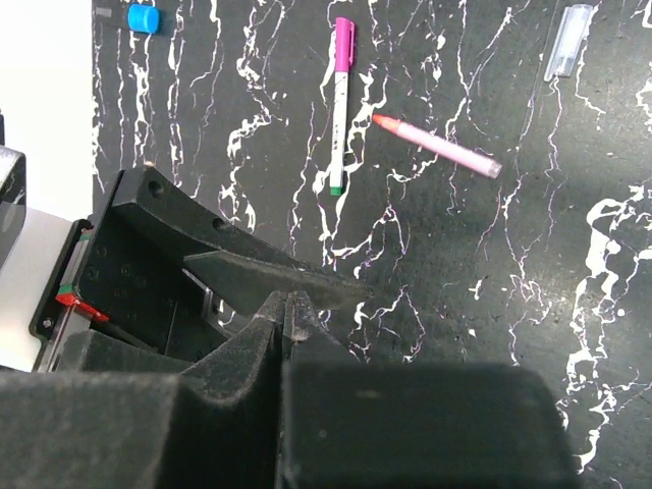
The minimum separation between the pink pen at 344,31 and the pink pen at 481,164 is 2.4 centimetres.
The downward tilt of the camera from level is 58 degrees.
